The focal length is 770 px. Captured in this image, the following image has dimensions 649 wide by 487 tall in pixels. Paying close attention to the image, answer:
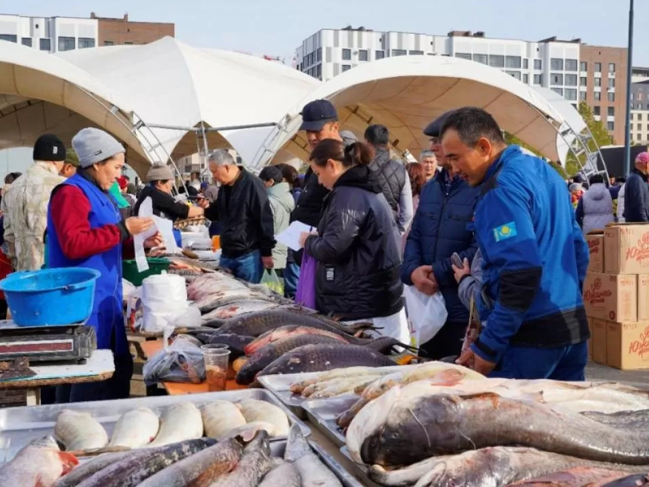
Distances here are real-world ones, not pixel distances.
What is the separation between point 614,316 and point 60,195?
616cm

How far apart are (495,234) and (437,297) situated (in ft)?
4.89

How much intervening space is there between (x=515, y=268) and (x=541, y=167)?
0.57 meters

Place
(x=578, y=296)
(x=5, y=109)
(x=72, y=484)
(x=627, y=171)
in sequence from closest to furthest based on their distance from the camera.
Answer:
1. (x=72, y=484)
2. (x=578, y=296)
3. (x=627, y=171)
4. (x=5, y=109)

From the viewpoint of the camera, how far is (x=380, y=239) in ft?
17.1

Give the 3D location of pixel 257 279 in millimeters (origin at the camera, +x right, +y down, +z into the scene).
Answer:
(-681, 370, 7820)

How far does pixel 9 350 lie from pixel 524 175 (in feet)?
8.44

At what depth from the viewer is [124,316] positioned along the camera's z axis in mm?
5421

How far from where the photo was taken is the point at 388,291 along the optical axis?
5.40m

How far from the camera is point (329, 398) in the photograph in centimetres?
259

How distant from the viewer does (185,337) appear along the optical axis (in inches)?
156

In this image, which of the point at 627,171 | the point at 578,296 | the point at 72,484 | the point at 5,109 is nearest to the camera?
the point at 72,484

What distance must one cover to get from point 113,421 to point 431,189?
125 inches

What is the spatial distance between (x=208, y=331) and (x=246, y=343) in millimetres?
490

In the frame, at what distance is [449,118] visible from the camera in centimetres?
344

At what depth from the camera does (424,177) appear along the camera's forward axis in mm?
8940

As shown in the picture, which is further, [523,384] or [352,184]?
[352,184]

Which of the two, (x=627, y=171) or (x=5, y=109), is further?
(x=5, y=109)

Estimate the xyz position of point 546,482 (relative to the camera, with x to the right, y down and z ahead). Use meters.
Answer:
(0.48, 0.51, 1.65)

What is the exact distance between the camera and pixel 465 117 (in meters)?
3.37

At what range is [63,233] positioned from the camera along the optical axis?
4.34 m

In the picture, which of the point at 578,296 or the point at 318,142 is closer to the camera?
the point at 578,296

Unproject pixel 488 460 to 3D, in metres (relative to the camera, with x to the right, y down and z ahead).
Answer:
(0.38, 0.50, 1.78)
